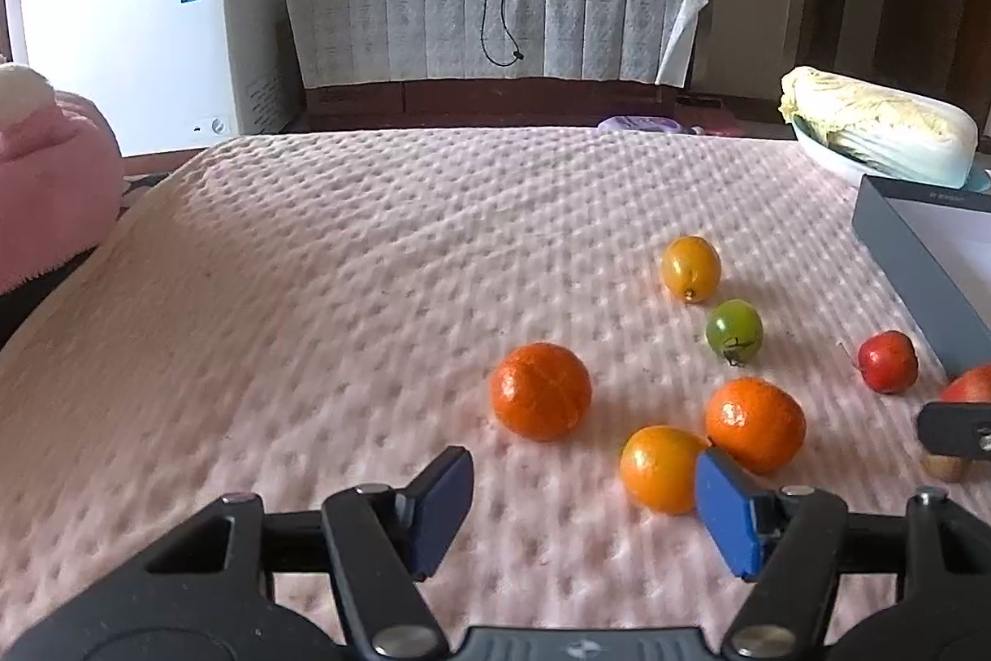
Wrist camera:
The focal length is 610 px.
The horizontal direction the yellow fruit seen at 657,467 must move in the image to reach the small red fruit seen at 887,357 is right.
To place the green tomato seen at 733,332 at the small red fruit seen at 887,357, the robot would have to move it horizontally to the right in the image.
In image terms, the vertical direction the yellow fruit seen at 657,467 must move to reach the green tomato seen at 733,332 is up.
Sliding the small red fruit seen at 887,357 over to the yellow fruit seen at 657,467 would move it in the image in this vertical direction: down.
